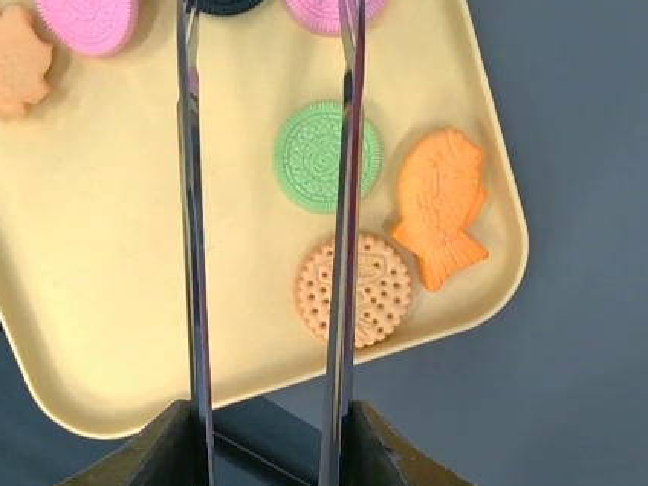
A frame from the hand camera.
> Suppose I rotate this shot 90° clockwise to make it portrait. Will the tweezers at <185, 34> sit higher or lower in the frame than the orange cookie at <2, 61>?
lower
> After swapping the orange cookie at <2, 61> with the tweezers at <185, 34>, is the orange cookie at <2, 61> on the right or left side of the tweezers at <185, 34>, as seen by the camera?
right
